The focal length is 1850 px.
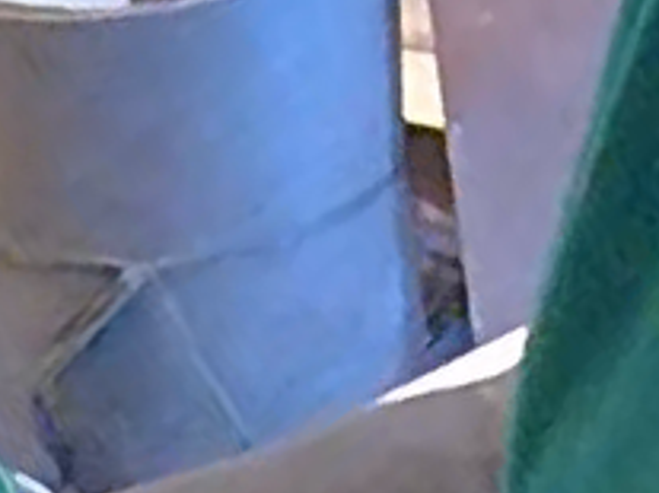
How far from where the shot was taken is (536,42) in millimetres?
1278

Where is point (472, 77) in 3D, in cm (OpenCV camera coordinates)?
(10.0, -11.8, 128.5)

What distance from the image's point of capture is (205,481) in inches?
23.39

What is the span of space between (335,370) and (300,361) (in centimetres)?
4.1

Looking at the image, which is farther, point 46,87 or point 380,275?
point 380,275

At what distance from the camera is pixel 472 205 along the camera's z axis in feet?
4.442

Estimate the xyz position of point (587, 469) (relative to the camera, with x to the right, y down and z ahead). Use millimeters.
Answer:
(46, 40, 331)

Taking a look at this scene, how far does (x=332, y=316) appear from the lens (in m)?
1.379

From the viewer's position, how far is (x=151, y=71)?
123.8 centimetres

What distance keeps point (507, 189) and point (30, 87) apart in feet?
1.129

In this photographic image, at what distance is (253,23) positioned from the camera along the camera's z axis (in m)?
1.250

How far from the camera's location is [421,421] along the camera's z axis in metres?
0.573

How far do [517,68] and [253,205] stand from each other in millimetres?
207

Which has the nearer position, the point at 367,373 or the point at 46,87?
the point at 46,87

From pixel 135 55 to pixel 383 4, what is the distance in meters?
0.186

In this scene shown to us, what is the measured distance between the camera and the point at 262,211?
1.288 m

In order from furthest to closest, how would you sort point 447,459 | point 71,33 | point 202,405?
point 202,405, point 71,33, point 447,459

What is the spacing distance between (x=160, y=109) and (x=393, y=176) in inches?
8.25

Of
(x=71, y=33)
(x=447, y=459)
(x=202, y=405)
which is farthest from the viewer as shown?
(x=202, y=405)

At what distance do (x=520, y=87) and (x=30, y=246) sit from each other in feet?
1.201

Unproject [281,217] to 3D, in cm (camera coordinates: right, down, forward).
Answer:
(-3.3, -2.0, 129.8)

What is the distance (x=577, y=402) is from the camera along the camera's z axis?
33.6 centimetres

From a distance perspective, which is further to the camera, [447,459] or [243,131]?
[243,131]
